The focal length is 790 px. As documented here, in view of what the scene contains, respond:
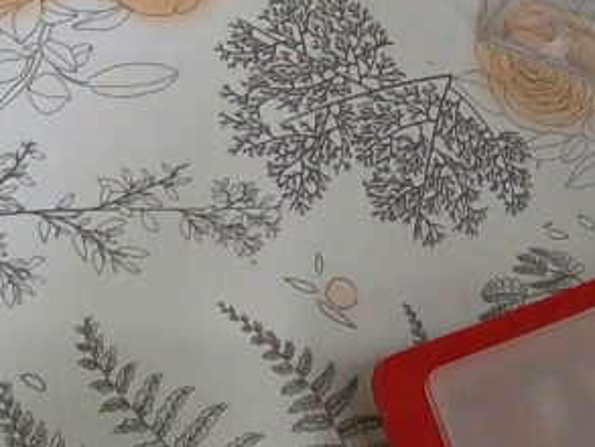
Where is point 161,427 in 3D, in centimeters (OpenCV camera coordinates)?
(-2.8, 4.1, 16.1)

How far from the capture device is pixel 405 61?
0.671ft

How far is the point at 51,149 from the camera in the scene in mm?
172

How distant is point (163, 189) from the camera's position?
0.176 m

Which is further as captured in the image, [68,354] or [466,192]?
[466,192]

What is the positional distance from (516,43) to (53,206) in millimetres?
130

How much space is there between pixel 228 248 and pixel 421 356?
0.158ft

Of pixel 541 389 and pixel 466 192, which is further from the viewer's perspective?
pixel 466 192

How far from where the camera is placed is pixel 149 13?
0.188 m

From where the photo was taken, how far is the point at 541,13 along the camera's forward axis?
0.723 feet

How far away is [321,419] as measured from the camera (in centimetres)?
17.1

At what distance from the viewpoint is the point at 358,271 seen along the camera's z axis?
0.183 metres

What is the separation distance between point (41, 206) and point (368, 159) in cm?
7.6

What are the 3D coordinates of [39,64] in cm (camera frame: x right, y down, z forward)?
(-5.7, -3.5, 17.7)

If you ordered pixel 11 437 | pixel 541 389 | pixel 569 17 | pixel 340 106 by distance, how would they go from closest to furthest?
pixel 11 437 → pixel 541 389 → pixel 340 106 → pixel 569 17

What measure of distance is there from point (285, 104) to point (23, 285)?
73mm

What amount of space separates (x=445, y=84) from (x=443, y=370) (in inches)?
3.09

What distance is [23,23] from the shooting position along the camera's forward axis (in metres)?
0.179

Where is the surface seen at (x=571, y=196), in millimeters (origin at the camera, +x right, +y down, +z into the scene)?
(72, -7, 207)

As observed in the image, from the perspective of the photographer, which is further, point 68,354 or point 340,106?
point 340,106

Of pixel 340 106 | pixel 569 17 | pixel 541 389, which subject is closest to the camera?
pixel 541 389

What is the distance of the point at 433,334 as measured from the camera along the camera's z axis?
0.184 meters

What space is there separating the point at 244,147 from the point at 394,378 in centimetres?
6.3
